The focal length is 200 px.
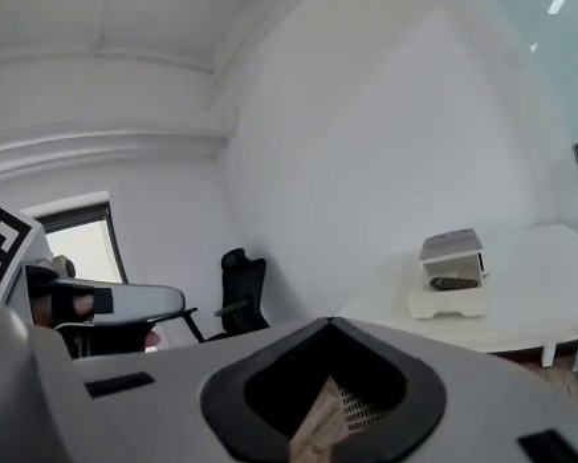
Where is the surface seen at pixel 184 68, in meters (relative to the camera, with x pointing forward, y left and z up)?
(1.752, 1.220, 1.720)

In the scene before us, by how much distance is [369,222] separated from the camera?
988mm

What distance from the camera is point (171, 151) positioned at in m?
1.607

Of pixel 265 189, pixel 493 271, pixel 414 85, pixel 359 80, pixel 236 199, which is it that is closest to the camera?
pixel 493 271

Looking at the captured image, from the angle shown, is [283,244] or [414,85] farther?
[283,244]

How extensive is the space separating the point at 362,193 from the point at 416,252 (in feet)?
1.338

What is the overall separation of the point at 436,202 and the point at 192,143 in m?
1.854

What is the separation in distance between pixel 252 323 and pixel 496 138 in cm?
170.0

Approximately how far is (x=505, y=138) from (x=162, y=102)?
2472 mm

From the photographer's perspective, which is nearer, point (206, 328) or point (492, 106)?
point (492, 106)

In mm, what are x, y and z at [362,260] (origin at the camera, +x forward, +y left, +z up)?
(1073, -411, -170)

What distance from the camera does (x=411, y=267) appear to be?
26.98 inches

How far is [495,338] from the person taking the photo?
0.757 ft

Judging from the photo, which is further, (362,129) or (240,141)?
(240,141)

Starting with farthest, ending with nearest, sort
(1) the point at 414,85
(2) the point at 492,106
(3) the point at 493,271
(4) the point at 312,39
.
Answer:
1. (4) the point at 312,39
2. (1) the point at 414,85
3. (2) the point at 492,106
4. (3) the point at 493,271

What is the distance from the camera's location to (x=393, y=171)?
83.0 cm

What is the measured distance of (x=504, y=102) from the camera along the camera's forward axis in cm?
40.3

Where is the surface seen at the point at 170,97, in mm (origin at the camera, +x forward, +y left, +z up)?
(1634, 1200, 1245)

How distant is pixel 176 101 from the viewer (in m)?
1.674

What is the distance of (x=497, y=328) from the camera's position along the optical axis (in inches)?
9.32

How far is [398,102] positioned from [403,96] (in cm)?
4.0

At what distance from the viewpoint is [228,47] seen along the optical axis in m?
1.680

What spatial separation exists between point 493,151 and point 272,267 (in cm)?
164.7
